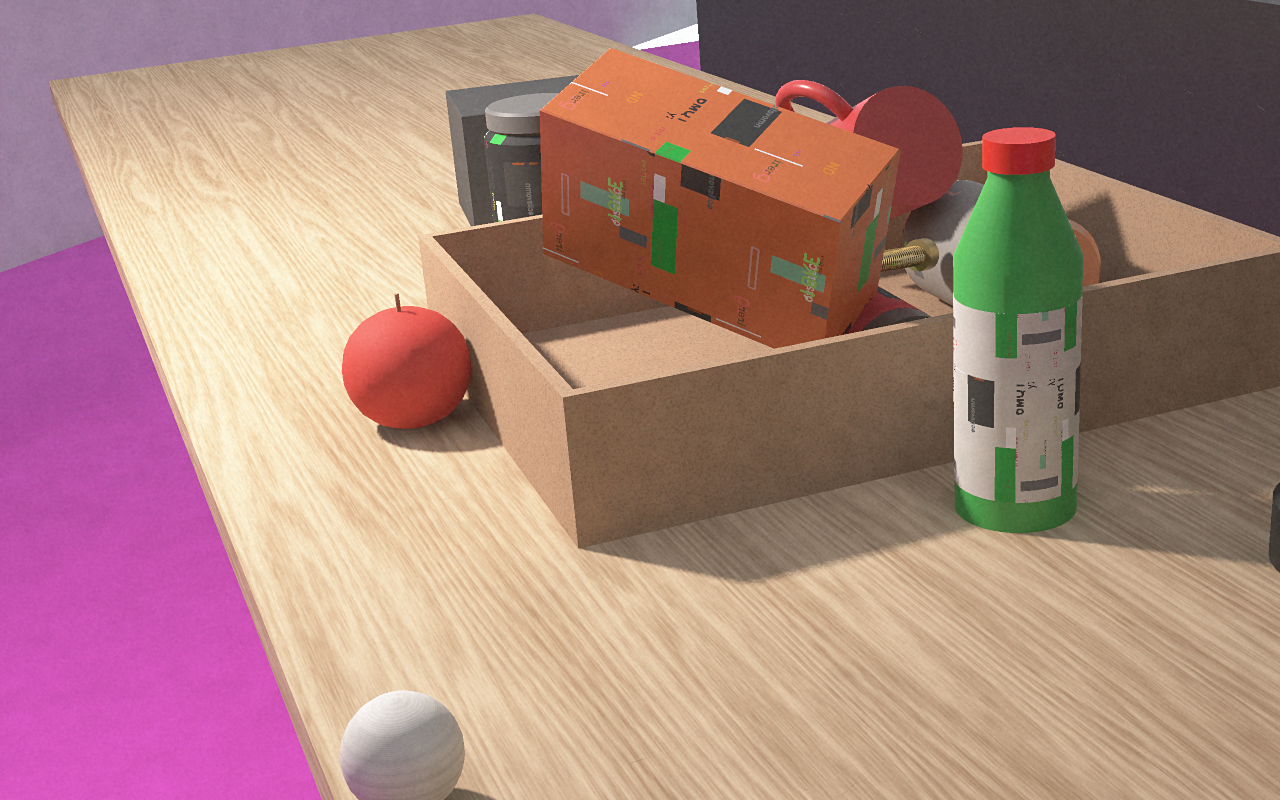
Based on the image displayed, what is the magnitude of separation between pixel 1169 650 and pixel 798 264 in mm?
259

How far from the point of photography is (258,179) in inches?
58.04

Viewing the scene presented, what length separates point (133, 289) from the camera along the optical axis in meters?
1.182

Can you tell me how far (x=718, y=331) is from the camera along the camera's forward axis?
98.8 cm

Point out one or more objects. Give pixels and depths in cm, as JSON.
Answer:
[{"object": "bottle", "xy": [1017, 343], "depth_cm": 68.6}, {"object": "box", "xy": [714, 201], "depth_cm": 78.1}]

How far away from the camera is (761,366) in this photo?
740 mm

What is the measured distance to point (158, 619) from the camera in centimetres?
201.4

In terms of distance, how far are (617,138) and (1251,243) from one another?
1.130 feet

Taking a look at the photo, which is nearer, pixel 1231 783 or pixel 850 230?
pixel 1231 783

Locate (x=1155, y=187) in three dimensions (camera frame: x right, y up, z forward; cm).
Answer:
(48.4, 20.0, 151.3)

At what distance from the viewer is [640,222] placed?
81.7 centimetres

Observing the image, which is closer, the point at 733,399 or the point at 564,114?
the point at 733,399

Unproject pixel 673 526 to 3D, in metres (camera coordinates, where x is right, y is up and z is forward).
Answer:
(0.016, -0.059, 0.752)

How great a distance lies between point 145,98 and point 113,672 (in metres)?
0.680

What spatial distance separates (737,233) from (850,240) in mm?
55

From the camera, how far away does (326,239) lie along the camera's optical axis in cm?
126.5

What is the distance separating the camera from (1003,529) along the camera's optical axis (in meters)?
0.721
